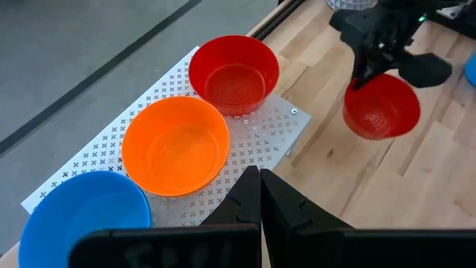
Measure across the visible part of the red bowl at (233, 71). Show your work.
Physical size ~ 11.2 cm
Opposite edges: (202, 46), (265, 97)
Size in the image = sqrt((265 - 202)**2 + (97 - 46)**2) = 81 px
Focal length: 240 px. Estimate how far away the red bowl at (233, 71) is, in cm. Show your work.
Distance from the camera = focal length * physical size / size in the image = 240 * 11.2 / 81 = 33.2 cm
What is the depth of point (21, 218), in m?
1.209
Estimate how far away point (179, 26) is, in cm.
179.0
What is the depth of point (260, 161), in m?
0.311
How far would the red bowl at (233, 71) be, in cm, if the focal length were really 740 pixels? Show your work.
Distance from the camera = focal length * physical size / size in the image = 740 * 11.2 / 81 = 102.3 cm
